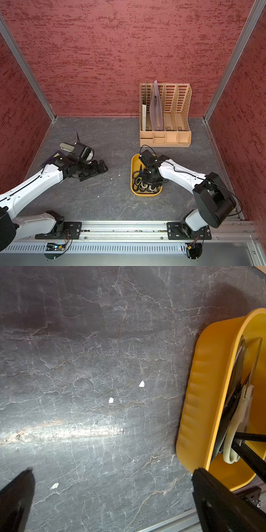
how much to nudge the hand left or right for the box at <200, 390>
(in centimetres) For the box at <200, 390>: 12.1 cm to the right.
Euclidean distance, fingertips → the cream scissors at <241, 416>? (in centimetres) I estimate 26.0 cm.
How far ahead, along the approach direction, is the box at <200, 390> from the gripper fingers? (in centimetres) Roughly 13.8 cm ahead of the tips.
